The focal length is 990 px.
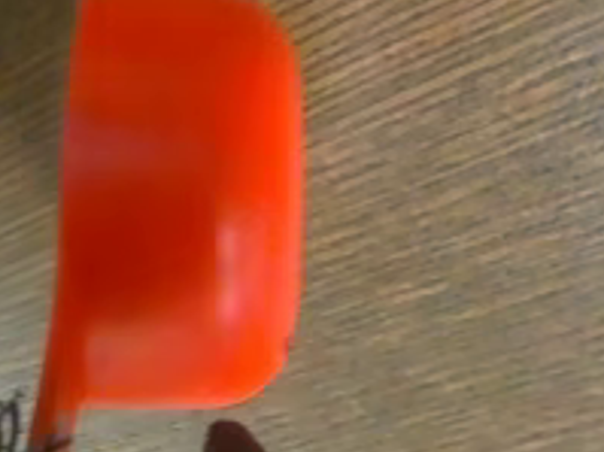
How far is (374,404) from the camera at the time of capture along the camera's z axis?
186 mm

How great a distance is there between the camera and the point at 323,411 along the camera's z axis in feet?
0.618

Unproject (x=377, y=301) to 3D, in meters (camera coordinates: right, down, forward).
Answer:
(0.012, 0.013, 0.178)

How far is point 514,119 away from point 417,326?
0.130 ft

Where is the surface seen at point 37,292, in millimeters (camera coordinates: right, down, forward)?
(-52, 13, 192)

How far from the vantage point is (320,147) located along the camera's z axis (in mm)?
169

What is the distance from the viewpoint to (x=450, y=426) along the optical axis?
18.4 centimetres

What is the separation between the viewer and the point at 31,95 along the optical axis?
17.6 centimetres

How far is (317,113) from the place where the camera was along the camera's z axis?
167 mm

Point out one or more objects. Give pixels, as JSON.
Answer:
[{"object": "orange-red scoop", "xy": [180, 229]}]

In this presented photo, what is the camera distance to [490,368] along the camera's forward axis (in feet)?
0.587

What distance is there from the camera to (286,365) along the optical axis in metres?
0.186
